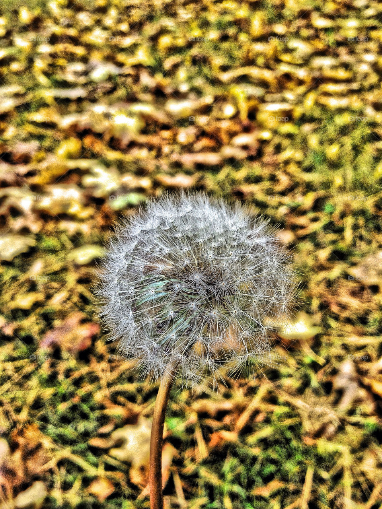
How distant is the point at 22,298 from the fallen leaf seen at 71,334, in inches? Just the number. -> 2.6
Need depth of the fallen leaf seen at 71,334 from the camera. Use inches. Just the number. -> 14.7
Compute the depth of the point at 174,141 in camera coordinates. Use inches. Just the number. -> 15.8
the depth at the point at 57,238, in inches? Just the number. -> 15.6
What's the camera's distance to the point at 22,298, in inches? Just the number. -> 15.2
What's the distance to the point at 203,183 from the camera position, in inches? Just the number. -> 15.6
